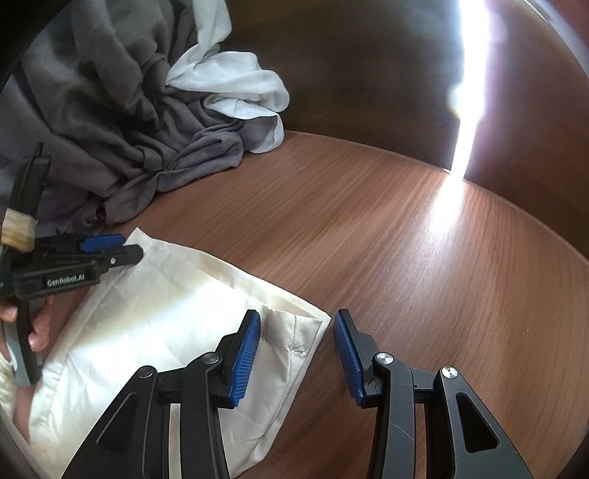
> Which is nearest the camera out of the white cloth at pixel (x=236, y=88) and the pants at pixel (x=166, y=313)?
Pretty sure it's the pants.
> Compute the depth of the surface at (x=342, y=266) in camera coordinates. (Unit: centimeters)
Estimated at 14.8 cm.
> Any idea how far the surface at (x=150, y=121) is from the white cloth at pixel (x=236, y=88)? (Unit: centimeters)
My estimate is 11.8 cm.
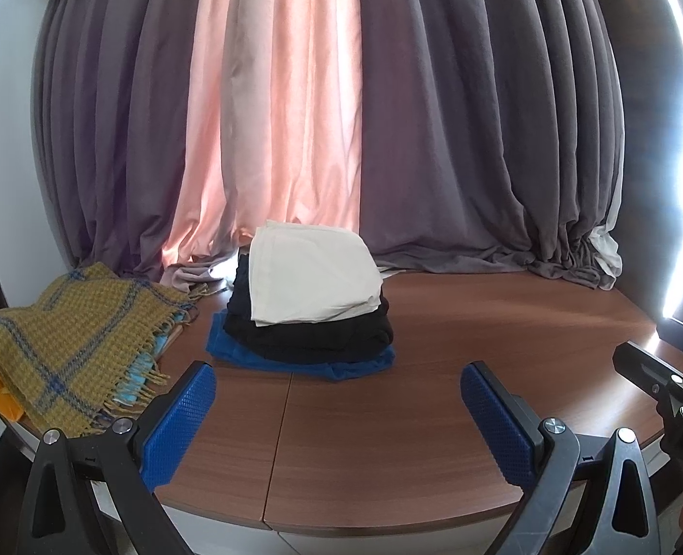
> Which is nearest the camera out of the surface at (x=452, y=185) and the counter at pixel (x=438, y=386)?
Pretty sure it's the counter at pixel (x=438, y=386).
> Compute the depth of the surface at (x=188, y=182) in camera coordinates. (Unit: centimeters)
Estimated at 61.2 cm.
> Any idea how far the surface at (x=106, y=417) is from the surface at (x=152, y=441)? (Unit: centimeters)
My estimate is 57.7 cm.
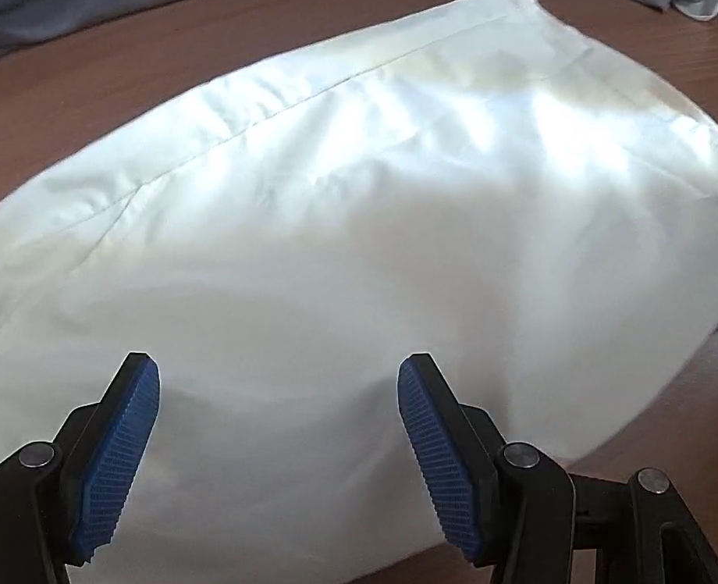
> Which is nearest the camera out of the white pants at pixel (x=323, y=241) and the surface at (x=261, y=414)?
Pretty sure it's the surface at (x=261, y=414).
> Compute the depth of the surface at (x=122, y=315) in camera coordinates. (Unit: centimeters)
Estimated at 14.8 cm.
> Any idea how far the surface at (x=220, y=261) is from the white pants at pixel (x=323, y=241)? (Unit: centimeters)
My estimate is 3.8 cm.
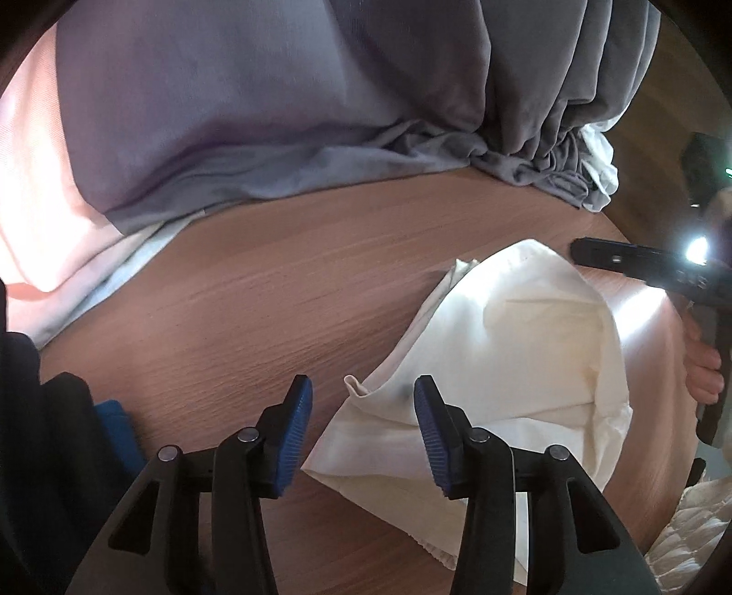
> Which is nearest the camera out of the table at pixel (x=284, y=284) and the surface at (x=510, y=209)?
Pretty sure it's the table at pixel (x=284, y=284).
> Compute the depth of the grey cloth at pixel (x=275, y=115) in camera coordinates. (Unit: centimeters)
Estimated at 19.4 cm.
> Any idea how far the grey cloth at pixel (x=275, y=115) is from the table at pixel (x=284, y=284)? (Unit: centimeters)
My estimate is 15.3 cm.
